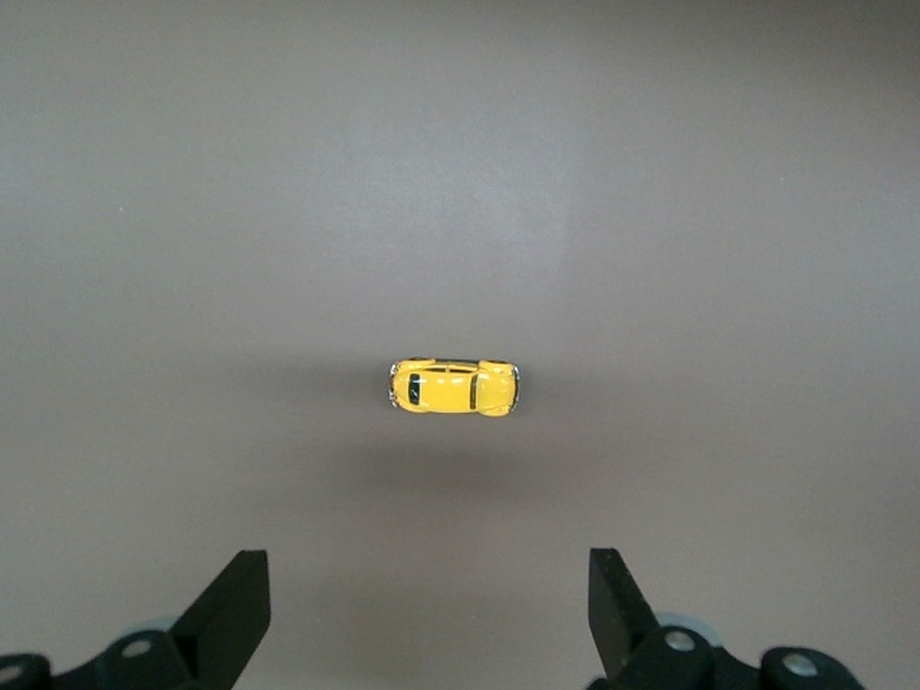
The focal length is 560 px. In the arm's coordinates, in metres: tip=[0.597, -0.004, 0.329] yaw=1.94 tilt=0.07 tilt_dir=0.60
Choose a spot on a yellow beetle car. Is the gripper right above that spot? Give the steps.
Yellow beetle car: pixel (454, 387)
Going straight down, the gripper lands at: (445, 373)
Gap right in the image ≈ 0.006 m
Gap up in the image ≈ -0.011 m
Image right, in the arm's axes = (cos(yaw), sin(yaw)) = (cos(1.94), sin(1.94)) = (-0.361, 0.933)
Image up, in the arm's axes = (-sin(yaw), cos(yaw)) = (-0.933, -0.361)
Move = gap right * image right + gap up * image up = 0.006 * (-0.361, 0.933) + (-0.011) * (-0.933, -0.361) = (0.008, 0.010) m
Target = tip + move = (0.597, -0.004) + (0.008, 0.010) = (0.605, 0.006) m
Length of the move = sqrt(0.008^2 + 0.010^2) = 0.013 m
Lined up (within 0.02 m)? 0.013 < 0.02, so yes
